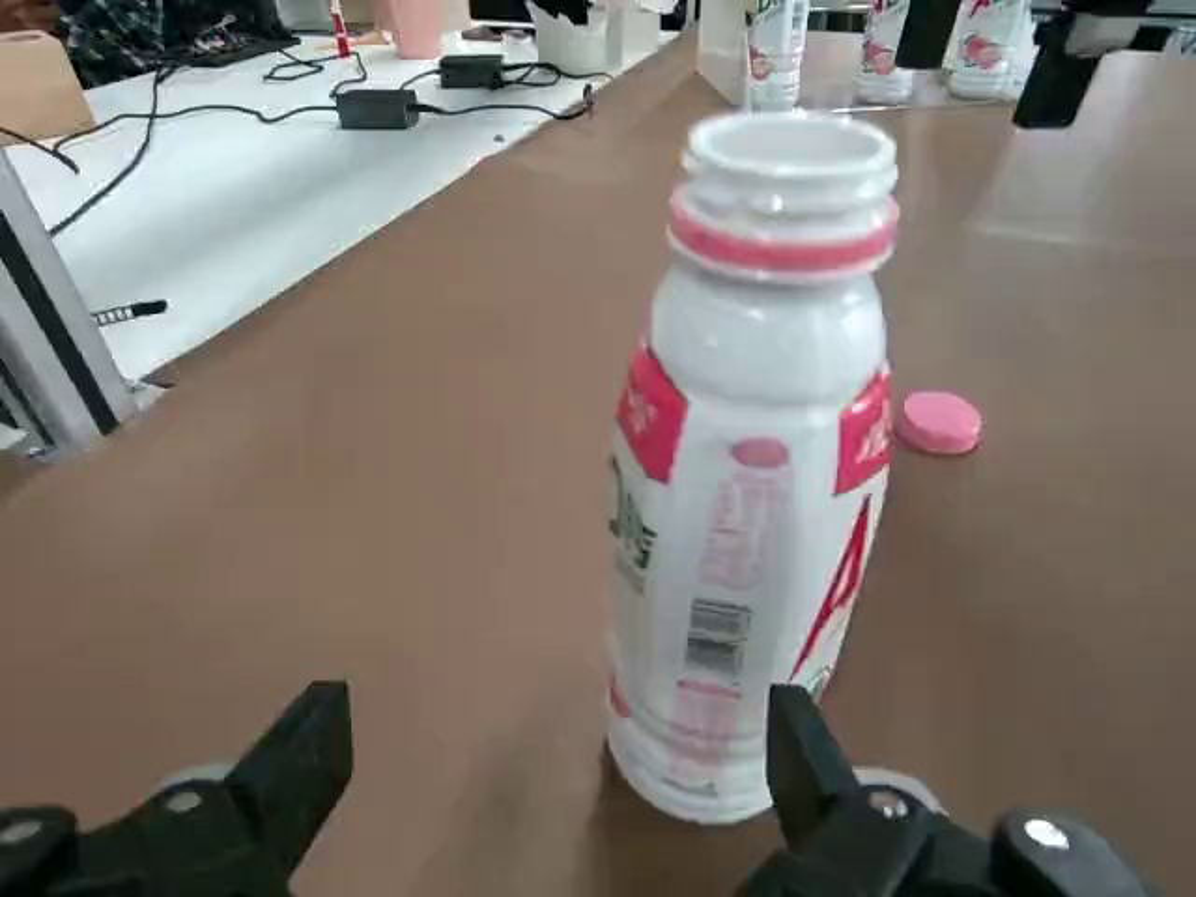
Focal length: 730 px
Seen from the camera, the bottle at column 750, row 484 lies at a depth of 14 cm.
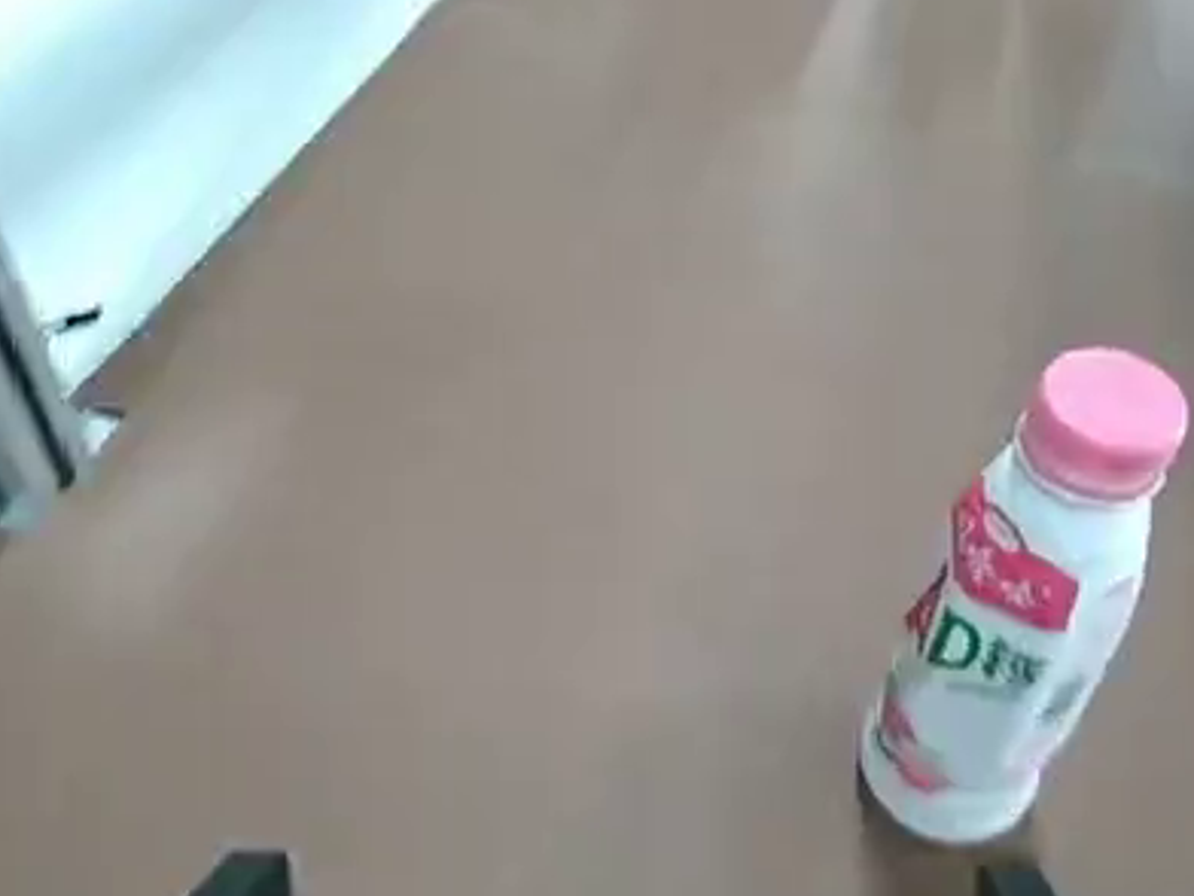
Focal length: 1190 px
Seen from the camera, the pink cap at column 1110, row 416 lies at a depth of 30 cm.
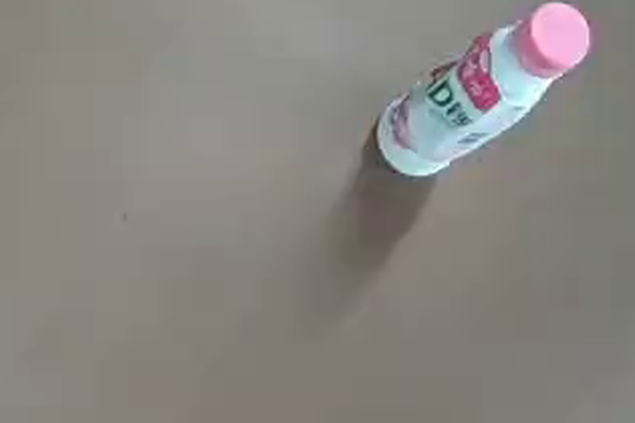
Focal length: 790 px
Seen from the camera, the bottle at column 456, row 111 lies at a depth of 52 cm.
